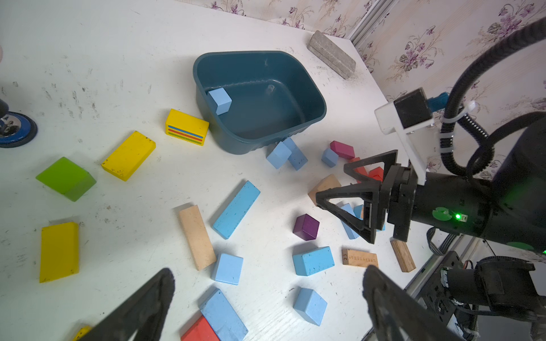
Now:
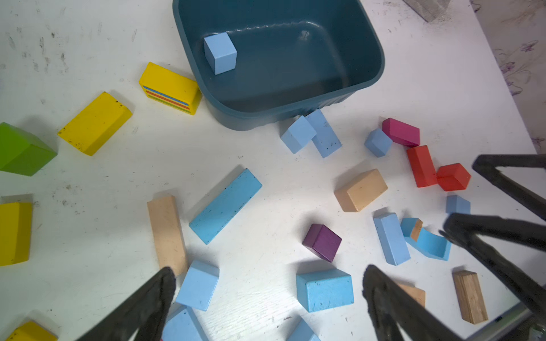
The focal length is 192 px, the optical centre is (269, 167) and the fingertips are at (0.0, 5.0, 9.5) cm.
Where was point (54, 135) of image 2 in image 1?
[93, 166]
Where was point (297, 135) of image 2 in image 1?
[280, 154]
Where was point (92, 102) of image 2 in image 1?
[127, 138]
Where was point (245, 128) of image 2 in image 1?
[242, 152]
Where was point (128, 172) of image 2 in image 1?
[157, 191]
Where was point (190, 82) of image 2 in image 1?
[202, 121]
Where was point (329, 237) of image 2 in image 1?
[311, 222]
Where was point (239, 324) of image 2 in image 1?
[258, 299]
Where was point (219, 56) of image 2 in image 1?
[222, 103]
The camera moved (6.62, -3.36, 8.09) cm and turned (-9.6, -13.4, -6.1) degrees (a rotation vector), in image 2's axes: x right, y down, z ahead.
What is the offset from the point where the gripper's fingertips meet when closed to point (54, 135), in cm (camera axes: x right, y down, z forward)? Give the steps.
Match in image 1: (93, 166)
Lens distortion: small
Without the rotation = (93, 166) rotated by (9.6, 13.4, 6.1) degrees = (162, 122)
Shift in x = 162 - 54 = 108 px
Pixels from centre = 162 - 269 = -107 px
Depth = (focal length * move right - pixels from centre * move ahead) / shift = (192 * 6.62 - (-107) * 8.09) / 108 = (1271.04 - (-865.63)) / 108 = 2136.67 / 108 = 19.8 cm
Right of the camera ~ -22.3 cm
Down from the camera ~ -3.1 cm
Offset = (right, down, depth) - fingertips = (-22.3, -3.1, 19.8) - (0.0, 5.0, 9.5) = (-22.3, -8.1, 10.3) cm
Between the fingers? no
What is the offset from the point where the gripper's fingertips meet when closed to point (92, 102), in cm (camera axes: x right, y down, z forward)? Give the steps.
Match in image 1: (127, 138)
Lens distortion: small
Without the rotation = (127, 138) rotated by (9.6, 13.4, 6.1) degrees = (188, 98)
Shift in x = 188 - 92 = 96 px
Pixels from centre = 188 - 269 = -81 px
Depth = (focal length * move right - pixels from centre * move ahead) / shift = (192 * 6.62 - (-81) * 8.09) / 96 = (1271.04 - (-655.29)) / 96 = 1926.33 / 96 = 20.1 cm
Right of the camera ~ -18.6 cm
Down from the camera ~ -6.4 cm
Offset = (right, down, depth) - fingertips = (-18.6, -6.4, 20.1) - (0.0, 5.0, 9.5) = (-18.6, -11.4, 10.6) cm
Between the fingers? no
